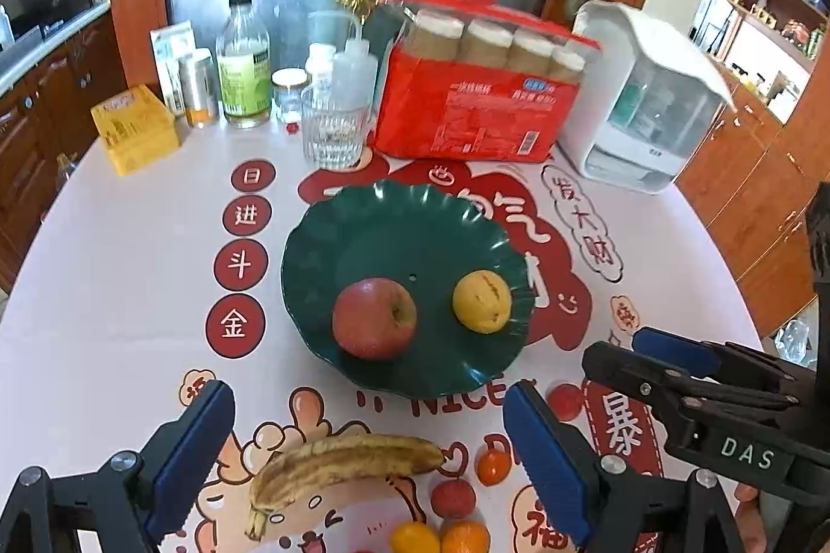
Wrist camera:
Query: If the image were rotated 180 degrees, which side of the red apple near <374, 320> would the bottle near <245, 65> be on, left or right?
Result: right
Query: If you cut the photo in half but wanted to keep the yellow box near <135, 128>, which half would you keep, right or left?
Result: left
Query: Which side of the white appliance near <650, 101>, left or right in the image, would need padding to protect it from a sideways knock against the red apple near <374, 320>?
Result: left
Query: Which one, the bottle near <245, 65> or the yellow fruit near <483, 300>, is not the rightmost of the two?
Result: the bottle
Query: If a person has spotted the white appliance near <650, 101>, is looking leftward in the picture the right advice for finding the red lychee near <451, 499>?
Result: yes
